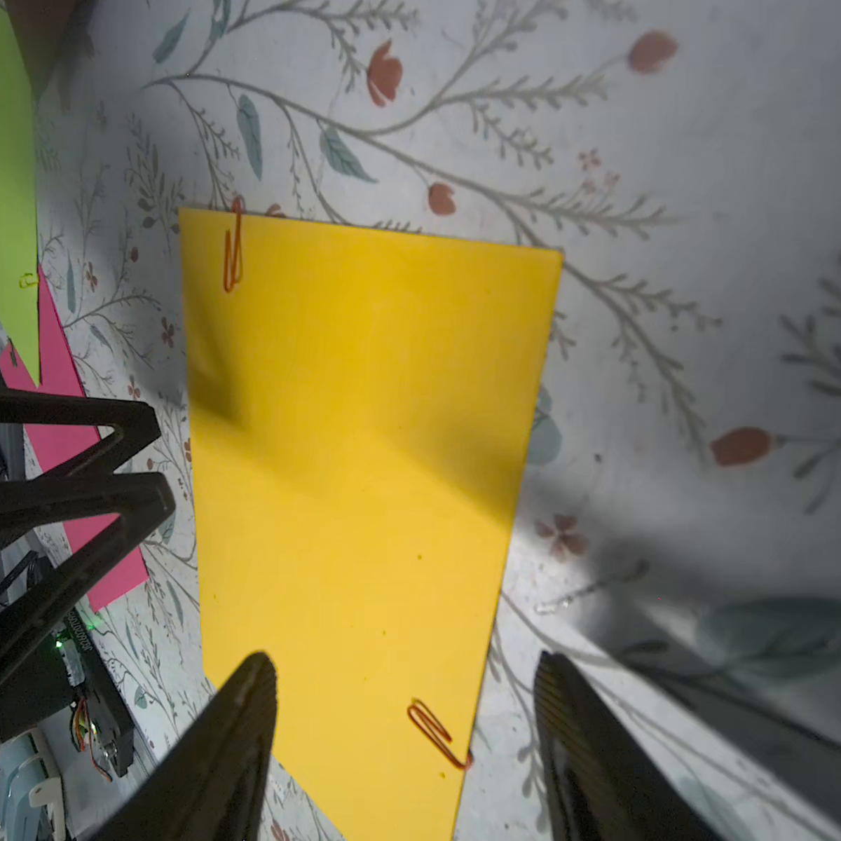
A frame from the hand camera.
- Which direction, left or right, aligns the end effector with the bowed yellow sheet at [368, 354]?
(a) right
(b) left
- b
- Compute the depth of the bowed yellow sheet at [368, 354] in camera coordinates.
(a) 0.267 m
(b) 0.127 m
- b
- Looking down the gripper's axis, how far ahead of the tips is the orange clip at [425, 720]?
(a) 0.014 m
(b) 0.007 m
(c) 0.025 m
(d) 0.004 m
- c
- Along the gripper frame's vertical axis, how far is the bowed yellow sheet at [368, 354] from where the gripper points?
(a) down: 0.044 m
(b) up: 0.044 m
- b
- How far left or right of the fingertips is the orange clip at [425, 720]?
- Right: 0.003 m
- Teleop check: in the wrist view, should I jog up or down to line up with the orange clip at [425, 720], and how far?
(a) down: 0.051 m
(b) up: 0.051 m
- a
